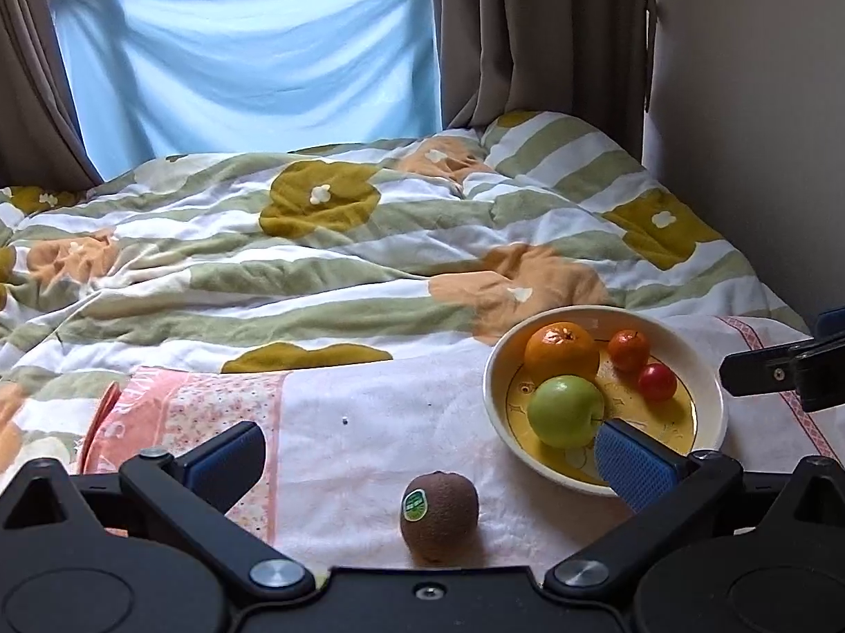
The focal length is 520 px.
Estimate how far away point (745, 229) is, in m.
1.043
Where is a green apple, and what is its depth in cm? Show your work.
Pixel: (566, 407)
Opposite edges: (549, 445), (582, 378)
Apparent span = √((582 − 549)² + (445 − 378)²) = 75 px
Real span ≈ 5.2 cm
Distance = focal length × real span / apparent span = 520 × 5.2 / 75 = 36.1 cm
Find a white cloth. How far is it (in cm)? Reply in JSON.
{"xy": [359, 432], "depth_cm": 39.6}
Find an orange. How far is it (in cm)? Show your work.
Pixel: (559, 347)
Opposite edges: (523, 354), (597, 349)
Apparent span = √((597 − 523)² + (354 − 349)²) = 74 px
Real span ≈ 5.9 cm
Distance = focal length × real span / apparent span = 520 × 5.9 / 74 = 41.5 cm
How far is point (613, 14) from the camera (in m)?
1.203
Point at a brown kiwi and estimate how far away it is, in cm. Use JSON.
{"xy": [439, 506], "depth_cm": 30.0}
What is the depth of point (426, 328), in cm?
74.6
